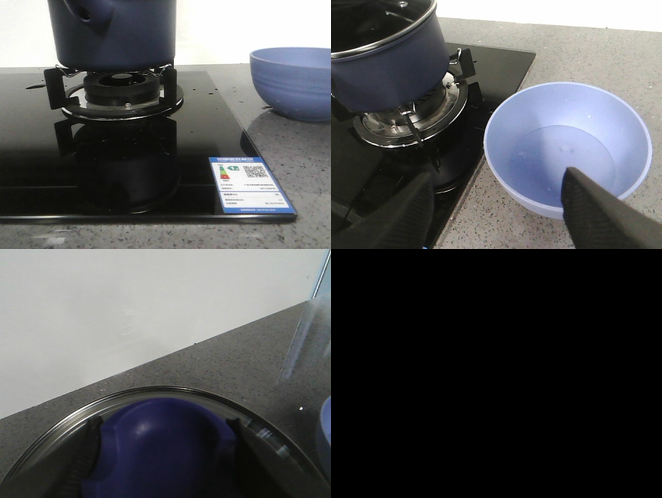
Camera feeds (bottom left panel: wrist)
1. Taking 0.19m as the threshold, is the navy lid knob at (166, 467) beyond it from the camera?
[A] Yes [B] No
[B] No
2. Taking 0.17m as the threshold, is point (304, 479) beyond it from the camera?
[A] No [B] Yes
[A] No
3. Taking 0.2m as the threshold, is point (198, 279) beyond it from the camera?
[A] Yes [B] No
[A] Yes
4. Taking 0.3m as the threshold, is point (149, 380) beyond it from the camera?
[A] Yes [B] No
[A] Yes
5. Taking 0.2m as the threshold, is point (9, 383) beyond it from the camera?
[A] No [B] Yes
[B] Yes
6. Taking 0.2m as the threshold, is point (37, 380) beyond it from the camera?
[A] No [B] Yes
[B] Yes
